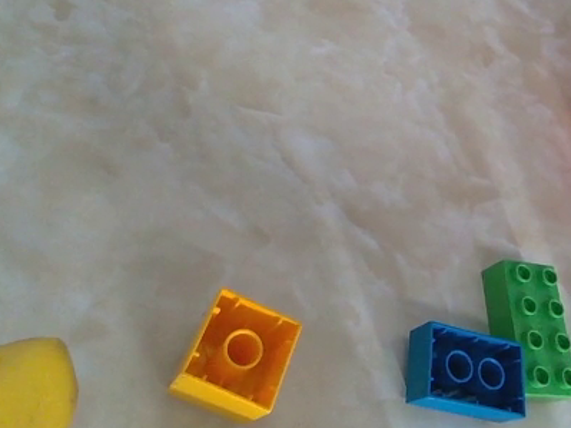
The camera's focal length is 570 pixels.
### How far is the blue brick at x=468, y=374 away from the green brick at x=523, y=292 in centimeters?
5.5

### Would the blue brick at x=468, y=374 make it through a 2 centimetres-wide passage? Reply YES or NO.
NO.

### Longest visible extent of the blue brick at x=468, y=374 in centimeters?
5.1

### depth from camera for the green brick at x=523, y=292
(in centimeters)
27.2

